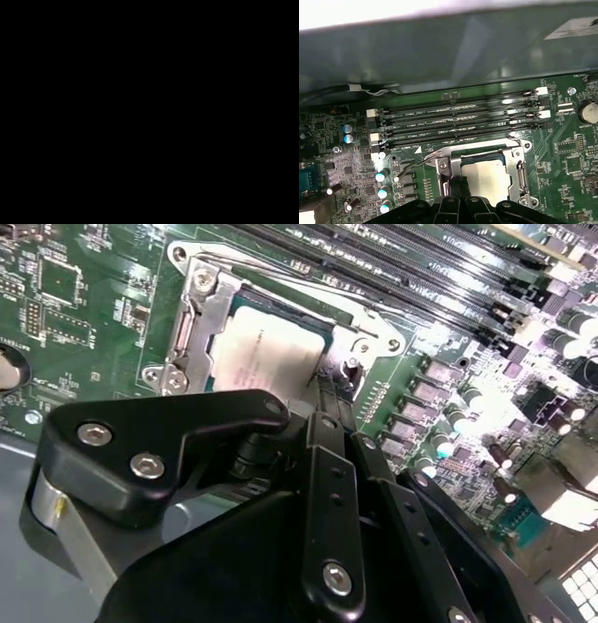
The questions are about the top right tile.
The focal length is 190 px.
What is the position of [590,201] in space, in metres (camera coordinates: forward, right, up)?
(0.182, 0.142, -0.087)

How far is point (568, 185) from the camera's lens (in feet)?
0.592

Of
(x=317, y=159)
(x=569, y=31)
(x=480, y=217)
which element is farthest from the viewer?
(x=317, y=159)

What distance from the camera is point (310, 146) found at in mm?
161

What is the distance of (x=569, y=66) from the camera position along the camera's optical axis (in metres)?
0.149

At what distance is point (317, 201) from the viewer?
6.03 inches

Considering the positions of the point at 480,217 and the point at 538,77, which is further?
the point at 538,77

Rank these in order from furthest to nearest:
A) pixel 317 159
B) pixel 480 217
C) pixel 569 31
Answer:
1. pixel 317 159
2. pixel 480 217
3. pixel 569 31

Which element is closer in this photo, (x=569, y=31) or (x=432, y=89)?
(x=569, y=31)

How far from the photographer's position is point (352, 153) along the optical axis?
169 millimetres

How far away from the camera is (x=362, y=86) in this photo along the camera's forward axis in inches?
5.21

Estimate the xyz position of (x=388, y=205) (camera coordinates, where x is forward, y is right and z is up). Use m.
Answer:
(0.165, -0.053, -0.082)

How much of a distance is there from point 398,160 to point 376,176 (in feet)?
0.075

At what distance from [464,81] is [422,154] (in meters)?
0.076

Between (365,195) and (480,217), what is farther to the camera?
(365,195)

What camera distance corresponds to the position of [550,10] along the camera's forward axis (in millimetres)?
53

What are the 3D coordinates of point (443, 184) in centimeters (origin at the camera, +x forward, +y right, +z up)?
(17.1, -0.4, -6.5)

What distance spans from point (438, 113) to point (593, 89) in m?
0.156

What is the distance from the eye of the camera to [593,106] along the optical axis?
17.6cm

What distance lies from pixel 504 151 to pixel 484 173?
0.027m

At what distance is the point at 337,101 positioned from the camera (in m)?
0.162

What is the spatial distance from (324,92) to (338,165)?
86mm
